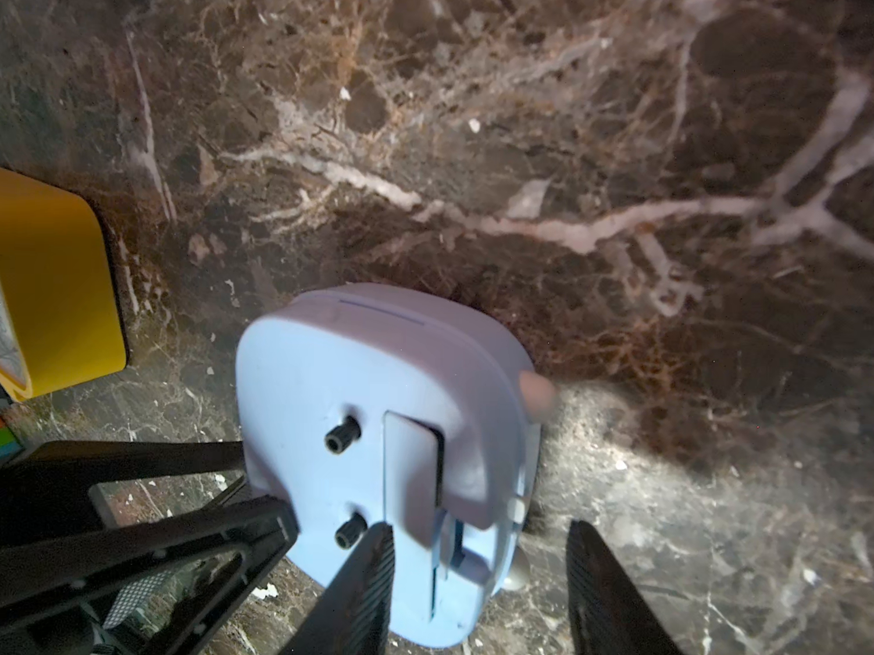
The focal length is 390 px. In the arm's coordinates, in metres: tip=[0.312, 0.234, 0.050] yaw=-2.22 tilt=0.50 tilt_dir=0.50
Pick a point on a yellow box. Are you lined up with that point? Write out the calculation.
Yellow box: pixel (29, 230)
Where the gripper would land: (483, 532)
Offset right in the picture: about -0.239 m
Offset up in the picture: about 0.062 m
Picture right, in the arm's axes = (cos(yaw), sin(yaw)) = (cos(-2.22), sin(-2.22)) = (-0.605, -0.797)
Picture up, in the arm's axes = (-sin(yaw), cos(yaw)) = (0.797, -0.605)
Move = offset right * picture right + offset up * picture up = -0.239 * (-0.605, -0.797) + 0.062 * (0.797, -0.605) = (0.194, 0.153) m
Target = tip + move = (0.312, 0.234) + (0.194, 0.153) = (0.506, 0.387) m
Distance to move = sqrt(0.194^2 + 0.153^2) = 0.247 m
Lined up (within 0.02 m)? 0.247 >= 0.02, so no
